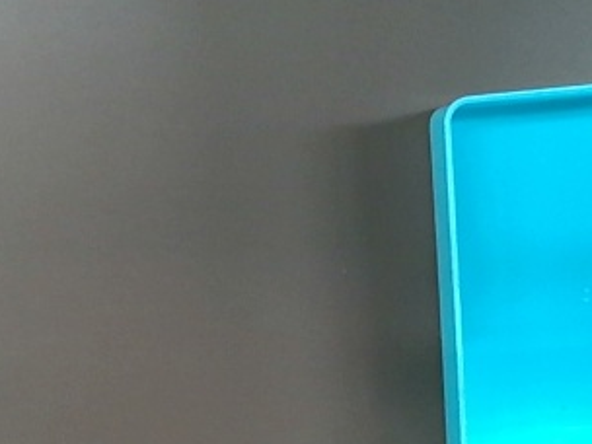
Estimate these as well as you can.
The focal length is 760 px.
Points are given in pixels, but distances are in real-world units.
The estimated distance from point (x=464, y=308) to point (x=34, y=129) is 35 centimeters.
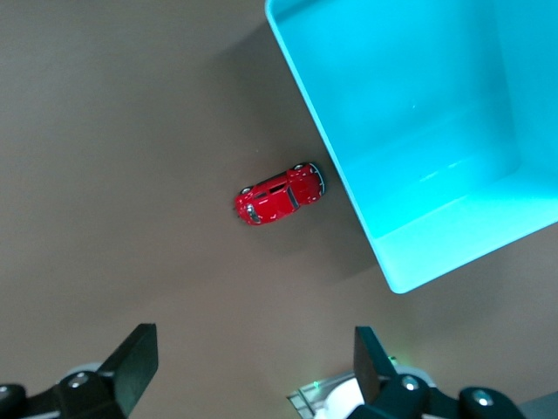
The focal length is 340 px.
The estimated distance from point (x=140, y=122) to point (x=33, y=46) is 11 centimeters.
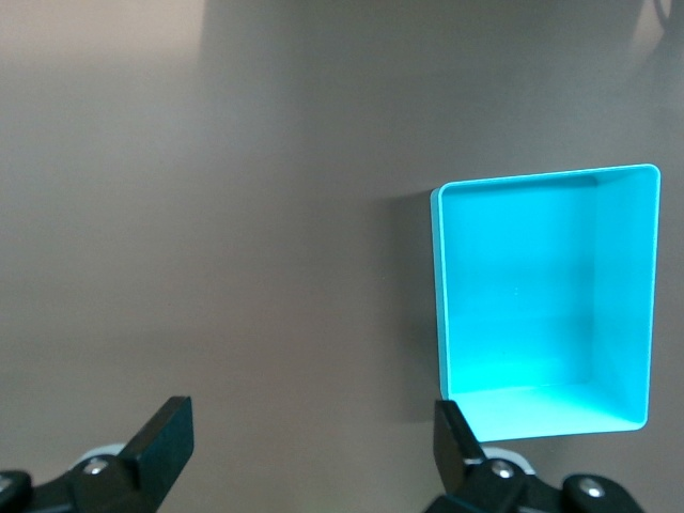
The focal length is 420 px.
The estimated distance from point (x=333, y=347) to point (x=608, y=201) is 41 centimeters.
